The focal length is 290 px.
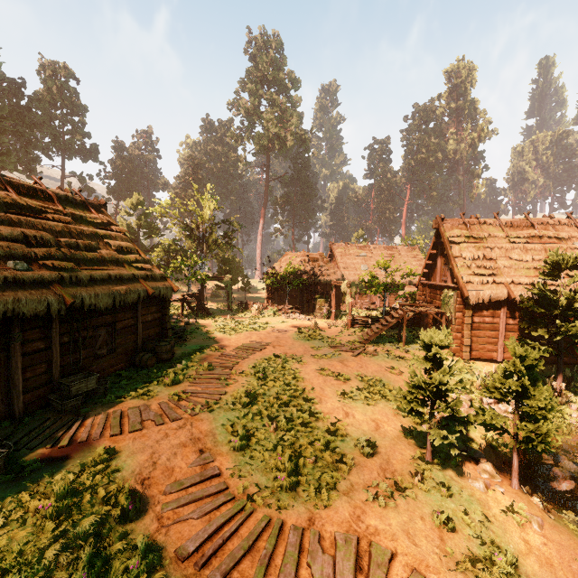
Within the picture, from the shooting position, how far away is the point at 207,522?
5.75m

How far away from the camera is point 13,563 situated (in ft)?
14.3

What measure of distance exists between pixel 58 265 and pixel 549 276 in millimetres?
19405

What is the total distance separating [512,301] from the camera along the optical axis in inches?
558

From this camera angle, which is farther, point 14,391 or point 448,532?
point 14,391

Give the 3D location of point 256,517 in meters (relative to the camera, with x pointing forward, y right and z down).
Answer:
(5.92, -0.68, 4.69)

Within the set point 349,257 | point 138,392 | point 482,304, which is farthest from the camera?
point 349,257

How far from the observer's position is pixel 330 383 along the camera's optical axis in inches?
478

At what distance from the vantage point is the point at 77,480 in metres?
6.08

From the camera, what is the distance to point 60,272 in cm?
962

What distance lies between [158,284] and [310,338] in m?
9.28

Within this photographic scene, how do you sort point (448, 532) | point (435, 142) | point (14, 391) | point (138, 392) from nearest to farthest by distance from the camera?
point (448, 532)
point (14, 391)
point (138, 392)
point (435, 142)

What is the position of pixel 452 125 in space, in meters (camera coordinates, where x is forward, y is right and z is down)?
(72.44, 41.09, -41.09)

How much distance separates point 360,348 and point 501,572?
11.1 metres

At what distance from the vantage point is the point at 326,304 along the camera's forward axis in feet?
87.1

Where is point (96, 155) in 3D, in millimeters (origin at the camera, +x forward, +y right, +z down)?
(48781, -32546, -22485)

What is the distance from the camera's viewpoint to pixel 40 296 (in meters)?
8.52

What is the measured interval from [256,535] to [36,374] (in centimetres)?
810

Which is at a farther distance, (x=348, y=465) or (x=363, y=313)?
(x=363, y=313)

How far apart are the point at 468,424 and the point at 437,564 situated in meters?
3.35

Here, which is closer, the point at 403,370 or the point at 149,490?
the point at 149,490

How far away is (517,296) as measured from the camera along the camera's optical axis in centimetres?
1430

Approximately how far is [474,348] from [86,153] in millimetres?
62577
